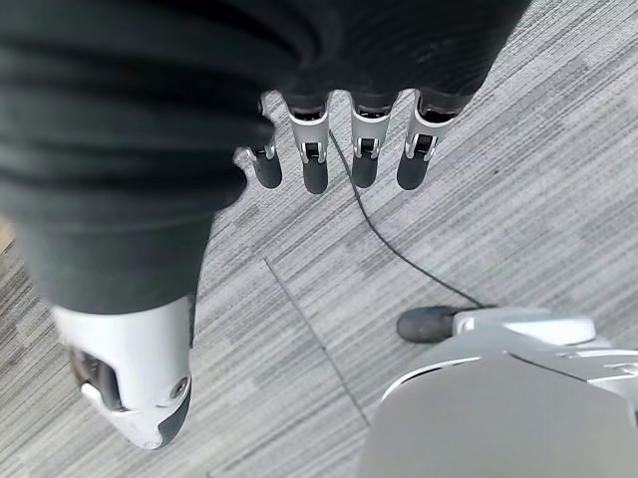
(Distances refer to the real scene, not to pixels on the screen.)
distance from the spot at <41, 215> to the spot at <566, 159>	69.0 cm
farthest of the spot at <51, 340> and the spot at <41, 215>	The spot at <51, 340>
the spot at <280, 393> z distance from camera	64.3 cm
camera range to the spot at <566, 159>	51.7 cm
